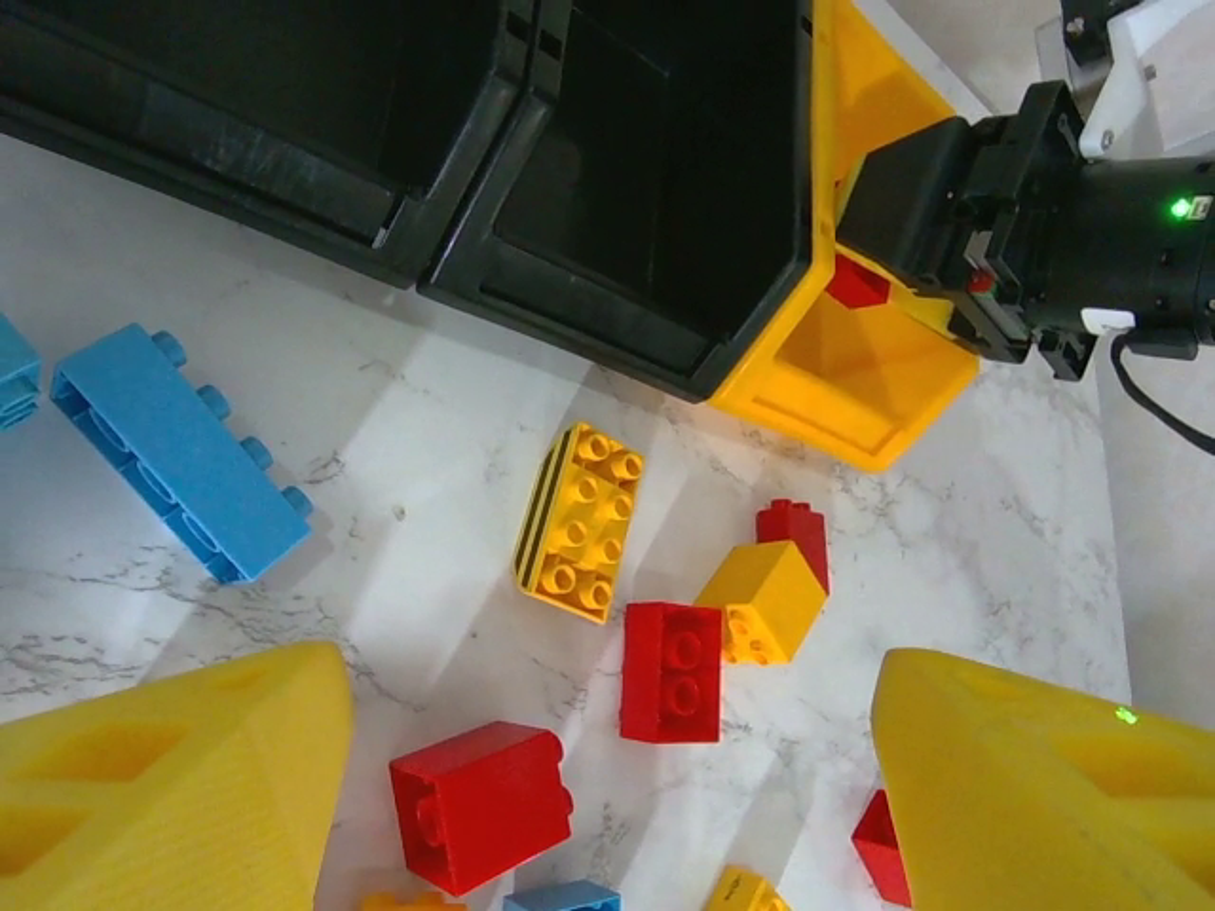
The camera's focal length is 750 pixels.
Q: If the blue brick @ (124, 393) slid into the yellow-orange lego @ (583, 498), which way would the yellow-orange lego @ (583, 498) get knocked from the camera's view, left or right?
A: right
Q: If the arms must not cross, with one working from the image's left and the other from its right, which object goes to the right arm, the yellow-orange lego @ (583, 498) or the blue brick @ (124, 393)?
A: the yellow-orange lego
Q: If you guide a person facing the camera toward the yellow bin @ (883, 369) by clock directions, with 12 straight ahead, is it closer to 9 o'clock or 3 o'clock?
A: 9 o'clock
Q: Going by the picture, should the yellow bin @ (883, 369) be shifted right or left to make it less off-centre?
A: left
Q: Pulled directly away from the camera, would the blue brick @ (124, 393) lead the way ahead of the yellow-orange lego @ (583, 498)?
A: no
